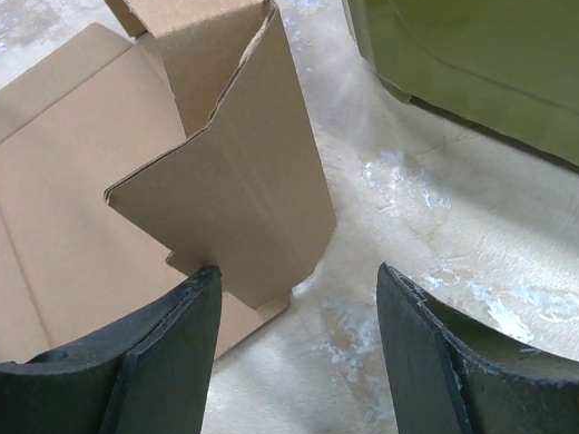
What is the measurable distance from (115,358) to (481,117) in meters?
0.177

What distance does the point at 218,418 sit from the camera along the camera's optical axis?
0.202 metres

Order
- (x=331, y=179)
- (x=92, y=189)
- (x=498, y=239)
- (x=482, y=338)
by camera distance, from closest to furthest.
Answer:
(x=482, y=338)
(x=498, y=239)
(x=331, y=179)
(x=92, y=189)

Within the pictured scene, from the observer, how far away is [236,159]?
0.390ft

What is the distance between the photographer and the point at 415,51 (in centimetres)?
17.6

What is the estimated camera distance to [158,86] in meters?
0.282

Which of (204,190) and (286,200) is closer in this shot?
(204,190)

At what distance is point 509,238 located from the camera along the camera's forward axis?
0.197 m

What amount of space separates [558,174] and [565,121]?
0.052 meters

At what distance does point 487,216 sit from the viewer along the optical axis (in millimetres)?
204

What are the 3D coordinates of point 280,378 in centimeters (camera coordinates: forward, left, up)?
(20.1, 0.4, -7.5)

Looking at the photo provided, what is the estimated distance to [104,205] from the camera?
10.22 inches

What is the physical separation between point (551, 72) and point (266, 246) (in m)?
0.113

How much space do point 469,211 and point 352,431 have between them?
113 millimetres

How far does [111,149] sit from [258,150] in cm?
18.0

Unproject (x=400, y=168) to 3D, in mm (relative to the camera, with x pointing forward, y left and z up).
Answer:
(223, -57, 25)

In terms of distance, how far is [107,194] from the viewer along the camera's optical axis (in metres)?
0.102

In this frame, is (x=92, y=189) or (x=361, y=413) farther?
(x=92, y=189)

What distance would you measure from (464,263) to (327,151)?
0.298ft

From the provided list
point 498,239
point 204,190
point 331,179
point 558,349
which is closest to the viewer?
point 204,190

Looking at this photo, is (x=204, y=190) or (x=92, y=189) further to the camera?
(x=92, y=189)

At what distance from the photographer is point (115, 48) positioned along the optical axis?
30.6 cm

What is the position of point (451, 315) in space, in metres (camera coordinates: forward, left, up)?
(0.097, -0.036, -0.022)
